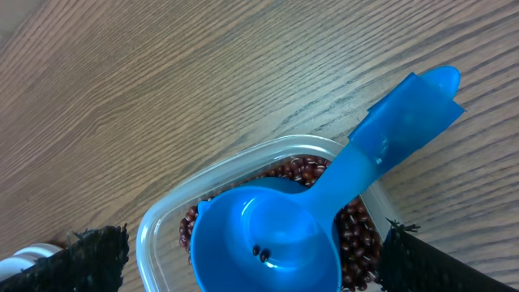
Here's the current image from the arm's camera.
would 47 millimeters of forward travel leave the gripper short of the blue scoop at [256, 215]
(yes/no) yes
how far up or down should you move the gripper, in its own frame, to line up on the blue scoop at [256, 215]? down: 51 millimeters
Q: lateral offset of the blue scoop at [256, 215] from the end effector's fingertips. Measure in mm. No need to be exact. 1 millimeter left
